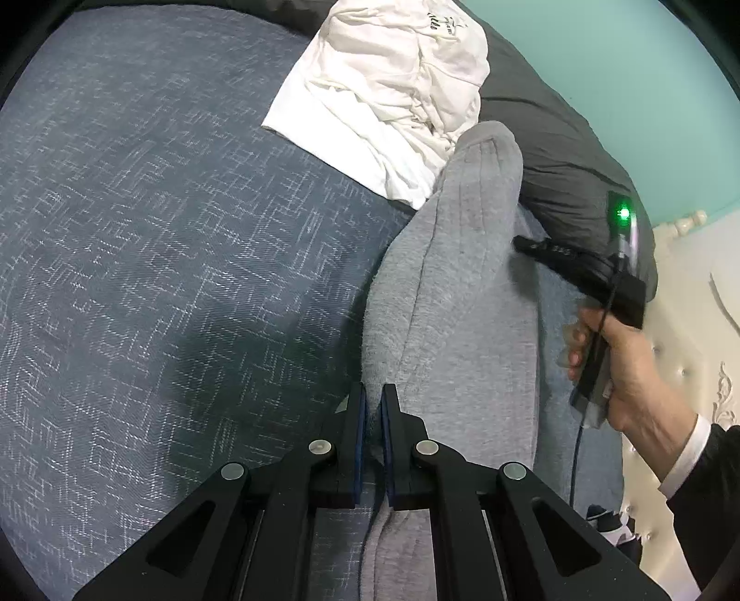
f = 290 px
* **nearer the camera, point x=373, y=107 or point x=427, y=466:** point x=427, y=466
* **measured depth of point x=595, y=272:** 168 mm
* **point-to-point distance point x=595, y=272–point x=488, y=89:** 297 mm
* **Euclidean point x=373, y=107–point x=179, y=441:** 319 mm
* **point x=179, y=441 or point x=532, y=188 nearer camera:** point x=179, y=441
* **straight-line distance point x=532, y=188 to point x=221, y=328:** 481 mm
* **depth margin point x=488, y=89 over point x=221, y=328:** 146 mm
